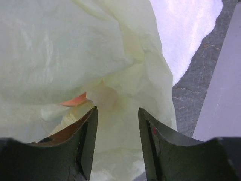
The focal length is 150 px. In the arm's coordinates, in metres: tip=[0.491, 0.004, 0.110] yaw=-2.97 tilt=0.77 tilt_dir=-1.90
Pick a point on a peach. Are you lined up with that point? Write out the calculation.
Peach: at (73, 101)
Spot straight below the gripper: (103, 100)
Error right in the picture ≈ -0.035 m
Error up in the picture ≈ 0.002 m
Picture right, in the arm's axes = (cos(yaw), sin(yaw)) = (cos(-2.97), sin(-2.97)) = (-0.985, -0.171)
Picture up, in the arm's axes = (-sin(yaw), cos(yaw)) = (0.171, -0.985)
Move = error right × picture right + error up × picture up = -0.035 × (-0.985, -0.171) + 0.002 × (0.171, -0.985) = (0.035, 0.004) m
New position = tip + move = (0.491, 0.004) + (0.035, 0.004) = (0.526, 0.008) m
Length of the move = √(0.035² + 0.004²) = 0.035 m
Lined up (within 0.02 m)? 0.035 ≥ 0.02, so no
